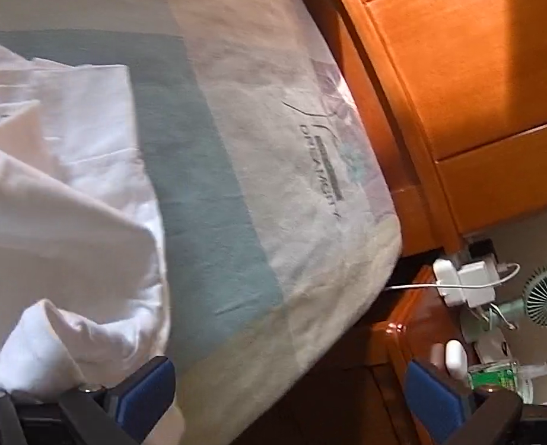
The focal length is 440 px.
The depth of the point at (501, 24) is 0.52 meters.
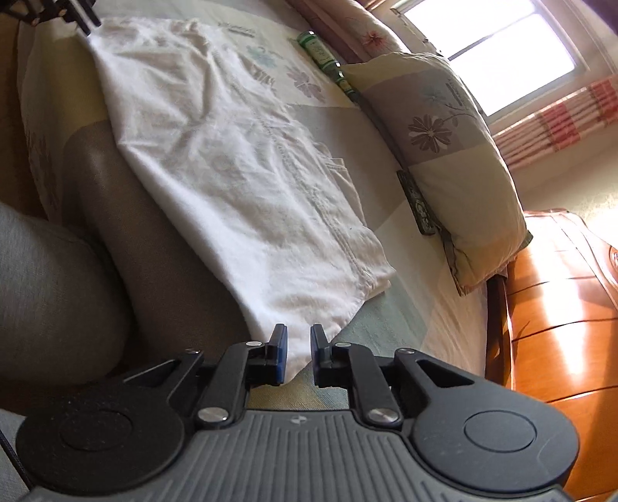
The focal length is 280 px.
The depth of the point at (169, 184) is 0.20 meters.
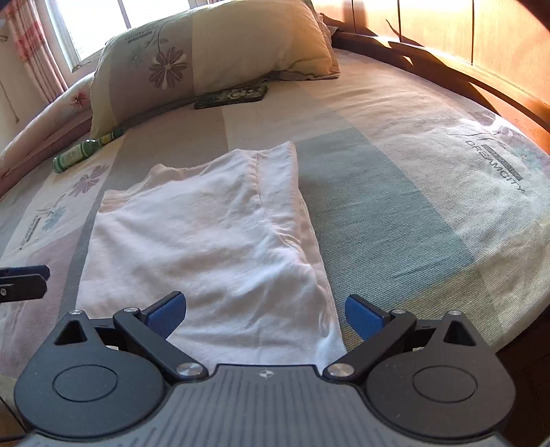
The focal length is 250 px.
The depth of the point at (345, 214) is 0.22 meters.
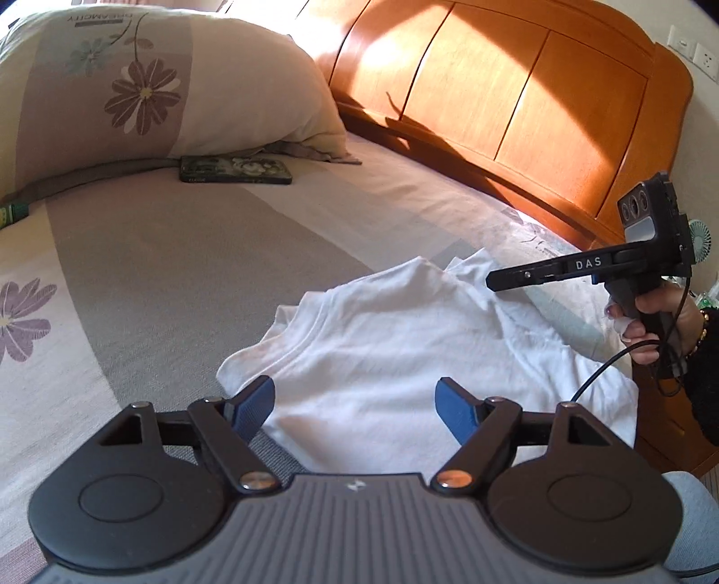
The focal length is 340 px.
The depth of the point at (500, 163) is 0.65 meters.
